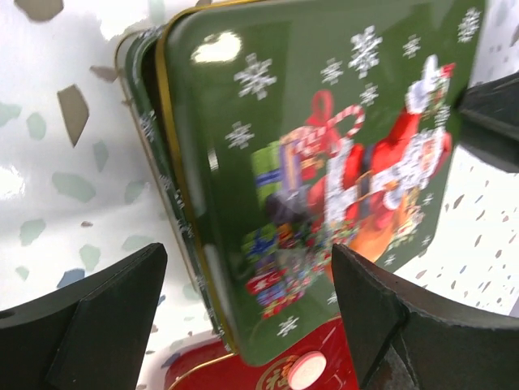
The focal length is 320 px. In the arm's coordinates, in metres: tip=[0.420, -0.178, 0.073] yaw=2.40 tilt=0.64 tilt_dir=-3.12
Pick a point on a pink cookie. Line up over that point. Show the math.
Pink cookie: pixel (306, 371)
Where the gripper would land: (247, 250)
Error right in the image ≈ 0.091 m
Error up in the image ≈ -0.206 m
Image right, in the arm's axes = (cos(yaw), sin(yaw)) = (cos(2.40), sin(2.40)) = (-0.737, 0.675)
Image up, in the arm's axes = (-sin(yaw), cos(yaw)) = (-0.675, -0.737)
Move = error right × image right + error up × image up = 0.091 × (-0.737, 0.675) + (-0.206) × (-0.675, -0.737) = (0.072, 0.213) m
Goal = tip + move = (0.420, -0.178) + (0.072, 0.213) = (0.492, 0.035) m
Distance to move = √(0.072² + 0.213²) = 0.225 m
Already lined up (within 0.02 m)? 0.225 ≥ 0.02, so no
